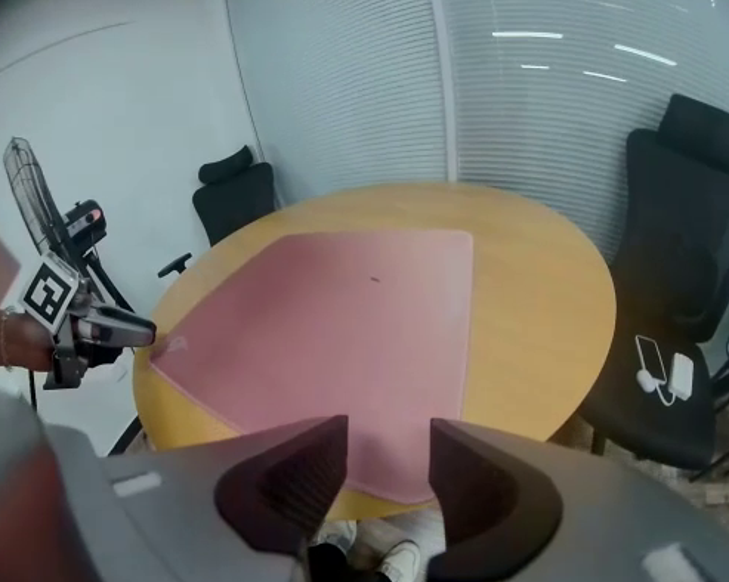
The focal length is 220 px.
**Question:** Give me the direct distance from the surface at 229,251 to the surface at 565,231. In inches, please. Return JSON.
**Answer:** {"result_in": 31.1}

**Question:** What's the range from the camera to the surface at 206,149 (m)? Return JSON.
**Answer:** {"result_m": 1.120}

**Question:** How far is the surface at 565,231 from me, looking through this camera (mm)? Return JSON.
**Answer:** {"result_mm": 327}

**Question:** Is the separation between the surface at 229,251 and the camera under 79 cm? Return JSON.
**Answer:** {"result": true}

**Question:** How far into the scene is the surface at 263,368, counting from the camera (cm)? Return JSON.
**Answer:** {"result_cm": 21.5}

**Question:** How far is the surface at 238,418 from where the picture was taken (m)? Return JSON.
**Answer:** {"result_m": 0.171}

